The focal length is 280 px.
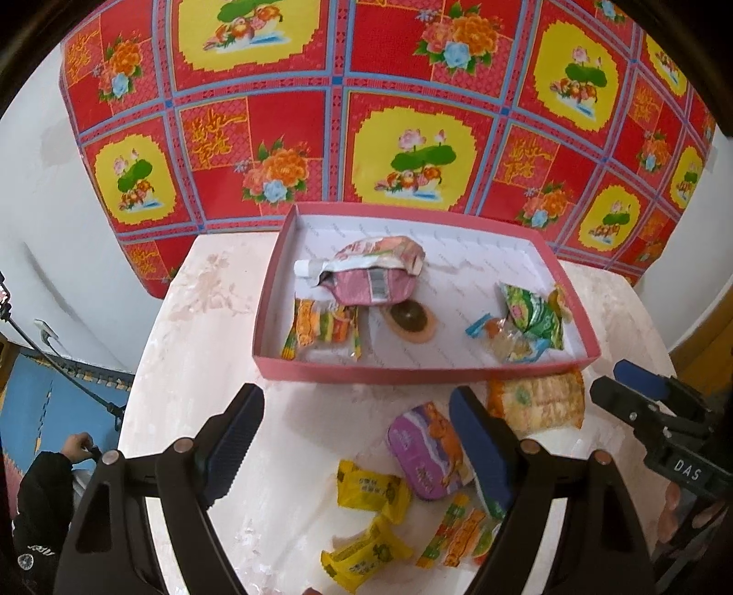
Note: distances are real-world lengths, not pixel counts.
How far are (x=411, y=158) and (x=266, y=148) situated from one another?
13.0 centimetres

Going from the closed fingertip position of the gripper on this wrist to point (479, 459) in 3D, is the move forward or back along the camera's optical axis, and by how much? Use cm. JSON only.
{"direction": "back", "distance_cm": 5.4}

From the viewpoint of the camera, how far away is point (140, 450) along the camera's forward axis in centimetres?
13.3

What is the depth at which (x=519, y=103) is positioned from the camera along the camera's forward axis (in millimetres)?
165

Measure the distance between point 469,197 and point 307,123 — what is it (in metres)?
0.174

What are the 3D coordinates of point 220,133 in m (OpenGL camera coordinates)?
(-0.118, 0.156, -0.188)

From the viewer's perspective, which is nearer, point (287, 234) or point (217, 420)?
point (217, 420)

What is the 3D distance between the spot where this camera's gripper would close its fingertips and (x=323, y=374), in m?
0.043

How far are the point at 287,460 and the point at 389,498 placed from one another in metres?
0.065

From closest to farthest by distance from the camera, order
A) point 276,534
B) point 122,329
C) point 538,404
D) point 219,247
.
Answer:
1. point 276,534
2. point 538,404
3. point 219,247
4. point 122,329

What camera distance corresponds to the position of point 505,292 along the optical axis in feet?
0.730

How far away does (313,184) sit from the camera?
24.3 centimetres

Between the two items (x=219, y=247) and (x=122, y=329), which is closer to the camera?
(x=219, y=247)

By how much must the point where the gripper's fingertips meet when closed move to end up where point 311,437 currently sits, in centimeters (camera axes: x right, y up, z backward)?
(-2.6, -4.3, -2.9)

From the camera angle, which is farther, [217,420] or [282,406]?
[282,406]

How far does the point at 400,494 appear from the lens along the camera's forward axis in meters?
0.134

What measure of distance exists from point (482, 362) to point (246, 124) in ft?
0.904

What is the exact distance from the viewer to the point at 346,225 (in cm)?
27.7

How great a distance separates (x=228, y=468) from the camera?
72 mm

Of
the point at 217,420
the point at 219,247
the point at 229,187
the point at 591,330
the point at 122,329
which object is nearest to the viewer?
the point at 217,420

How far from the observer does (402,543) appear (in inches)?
4.57

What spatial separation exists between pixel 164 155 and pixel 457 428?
0.310 m

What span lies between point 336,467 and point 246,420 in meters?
0.085

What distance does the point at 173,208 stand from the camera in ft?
0.795

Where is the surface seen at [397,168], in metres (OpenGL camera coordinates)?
(0.039, 0.132, -0.232)

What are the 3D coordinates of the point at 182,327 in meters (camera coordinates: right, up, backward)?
(-0.141, -0.012, -0.197)

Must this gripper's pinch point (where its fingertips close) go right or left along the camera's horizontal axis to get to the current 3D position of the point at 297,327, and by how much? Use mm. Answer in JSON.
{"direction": "left", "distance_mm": 38}
